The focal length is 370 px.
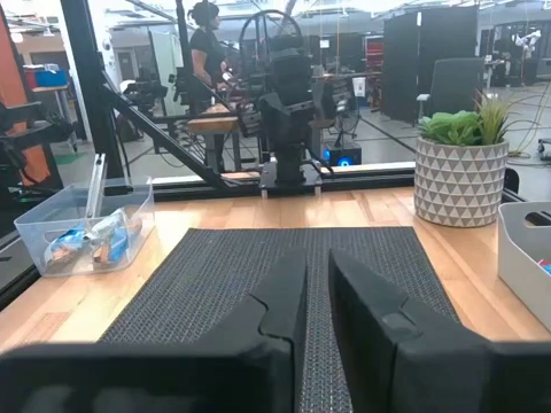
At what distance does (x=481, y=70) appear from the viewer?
337.2cm

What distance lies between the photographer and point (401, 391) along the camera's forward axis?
0.061 m

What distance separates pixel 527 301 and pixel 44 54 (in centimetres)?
489.6

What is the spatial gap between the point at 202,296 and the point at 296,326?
393 millimetres

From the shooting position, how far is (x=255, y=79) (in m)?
0.624

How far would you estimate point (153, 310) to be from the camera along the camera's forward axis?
419mm

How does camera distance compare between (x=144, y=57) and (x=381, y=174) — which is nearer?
(x=381, y=174)

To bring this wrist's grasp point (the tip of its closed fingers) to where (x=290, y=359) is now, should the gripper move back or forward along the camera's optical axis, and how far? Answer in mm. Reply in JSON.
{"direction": "back", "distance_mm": 52}

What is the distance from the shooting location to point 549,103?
13.149 feet

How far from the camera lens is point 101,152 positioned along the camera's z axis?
2.447 ft

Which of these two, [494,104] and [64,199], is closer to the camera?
[494,104]

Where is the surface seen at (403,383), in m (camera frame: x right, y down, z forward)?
(0.021, 0.029, 0.060)

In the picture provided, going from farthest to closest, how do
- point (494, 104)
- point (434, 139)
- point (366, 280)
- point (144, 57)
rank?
point (144, 57)
point (434, 139)
point (494, 104)
point (366, 280)

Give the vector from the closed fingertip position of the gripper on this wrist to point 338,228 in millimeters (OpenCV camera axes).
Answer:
(86, 17, 480)

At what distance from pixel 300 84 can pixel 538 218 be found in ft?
1.283

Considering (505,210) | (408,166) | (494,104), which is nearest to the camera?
(505,210)

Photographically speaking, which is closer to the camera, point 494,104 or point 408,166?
point 494,104

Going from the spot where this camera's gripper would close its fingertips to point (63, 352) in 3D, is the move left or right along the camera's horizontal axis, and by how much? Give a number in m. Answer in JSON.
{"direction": "left", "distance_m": 0.033}

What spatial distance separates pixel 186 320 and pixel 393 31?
4449 mm

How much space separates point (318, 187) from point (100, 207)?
404 millimetres

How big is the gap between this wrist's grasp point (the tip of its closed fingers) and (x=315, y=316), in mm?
297

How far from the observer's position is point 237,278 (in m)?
0.472

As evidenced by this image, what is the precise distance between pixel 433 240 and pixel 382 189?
235mm

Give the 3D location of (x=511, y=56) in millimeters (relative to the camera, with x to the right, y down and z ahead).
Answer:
(2607, -1654, 3999)

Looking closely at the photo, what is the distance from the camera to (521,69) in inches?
157.98

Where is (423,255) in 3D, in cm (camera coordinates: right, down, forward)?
(19.6, 6.5, 49.0)

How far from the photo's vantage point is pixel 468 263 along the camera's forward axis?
1.507 ft
